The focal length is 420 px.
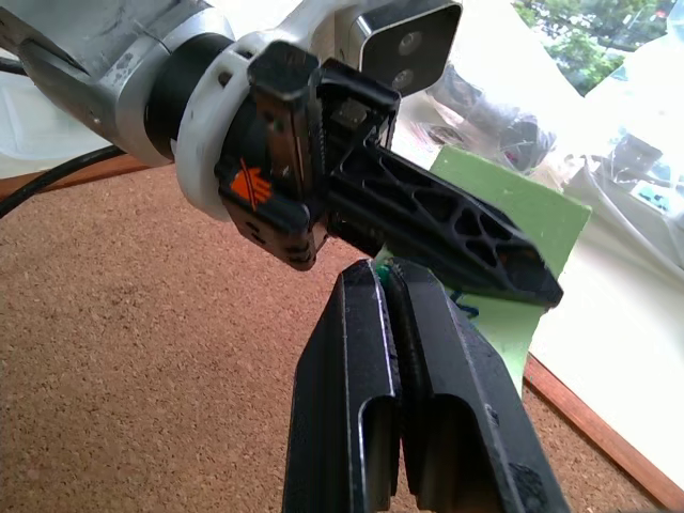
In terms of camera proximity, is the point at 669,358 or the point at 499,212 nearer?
the point at 499,212

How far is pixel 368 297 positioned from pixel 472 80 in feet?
1.39

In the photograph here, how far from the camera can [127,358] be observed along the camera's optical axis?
0.640 feet

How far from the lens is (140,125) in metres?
0.14

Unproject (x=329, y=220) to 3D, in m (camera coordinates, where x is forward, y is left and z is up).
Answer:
(0.132, 0.002, 0.011)

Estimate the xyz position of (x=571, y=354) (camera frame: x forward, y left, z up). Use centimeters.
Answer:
(27.7, -15.6, -6.5)

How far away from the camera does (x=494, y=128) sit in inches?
17.40

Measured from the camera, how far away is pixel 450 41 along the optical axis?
150 mm

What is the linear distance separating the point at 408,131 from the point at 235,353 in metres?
0.34

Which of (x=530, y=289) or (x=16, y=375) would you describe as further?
(x=16, y=375)

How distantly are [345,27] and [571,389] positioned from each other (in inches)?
9.50

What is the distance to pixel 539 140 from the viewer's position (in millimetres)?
416

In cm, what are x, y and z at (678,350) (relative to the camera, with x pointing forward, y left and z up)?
(31.1, -25.6, -7.0)

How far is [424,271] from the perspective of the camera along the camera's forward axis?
0.09 m

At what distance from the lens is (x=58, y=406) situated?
0.570 ft

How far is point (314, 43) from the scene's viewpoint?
13.5 centimetres

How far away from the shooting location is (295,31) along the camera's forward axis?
0.430 feet

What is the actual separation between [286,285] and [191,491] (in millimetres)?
117

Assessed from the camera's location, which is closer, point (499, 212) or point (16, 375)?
point (499, 212)

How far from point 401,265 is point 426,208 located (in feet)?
0.11

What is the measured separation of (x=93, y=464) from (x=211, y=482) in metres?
0.05

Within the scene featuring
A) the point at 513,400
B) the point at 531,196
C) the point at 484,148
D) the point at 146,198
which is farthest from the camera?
the point at 484,148

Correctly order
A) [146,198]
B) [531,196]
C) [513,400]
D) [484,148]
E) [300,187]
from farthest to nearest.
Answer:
[484,148] → [146,198] → [531,196] → [300,187] → [513,400]
